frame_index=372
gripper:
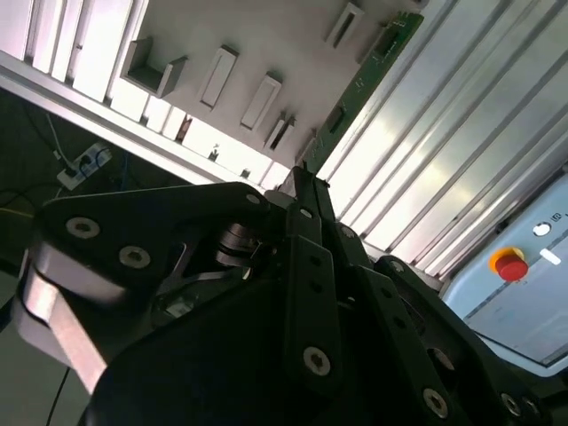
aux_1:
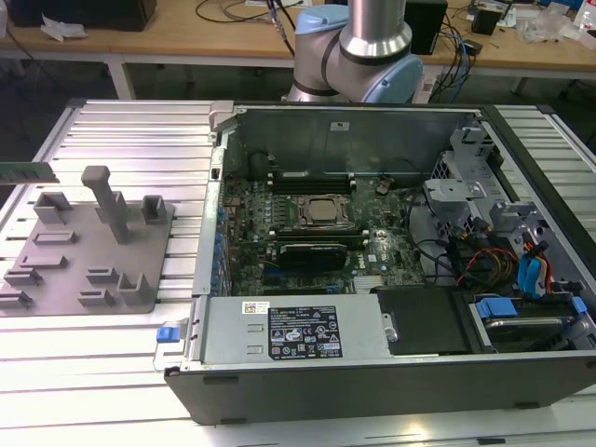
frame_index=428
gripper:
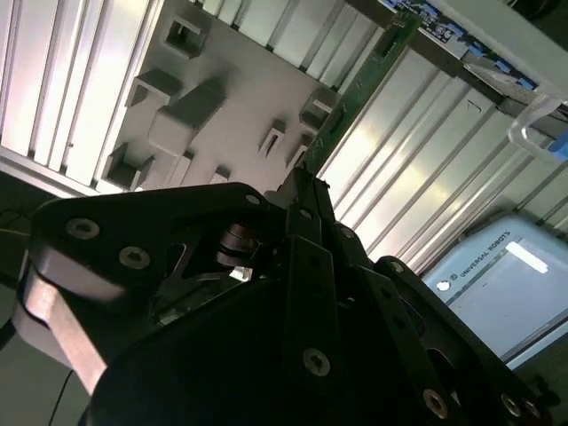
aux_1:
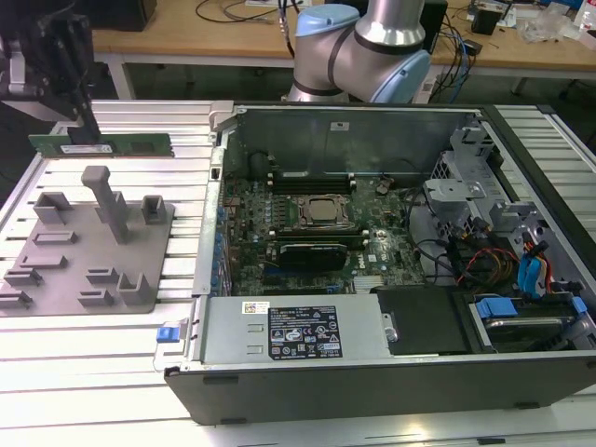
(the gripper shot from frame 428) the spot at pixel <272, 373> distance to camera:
6.6 centimetres
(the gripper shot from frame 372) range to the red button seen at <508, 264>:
37.6 centimetres
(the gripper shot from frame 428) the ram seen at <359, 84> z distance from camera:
17.1 centimetres
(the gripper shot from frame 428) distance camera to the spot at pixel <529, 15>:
27.5 centimetres
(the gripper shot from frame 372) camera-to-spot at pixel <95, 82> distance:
34.8 centimetres
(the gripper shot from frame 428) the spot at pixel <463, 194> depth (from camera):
43.1 centimetres
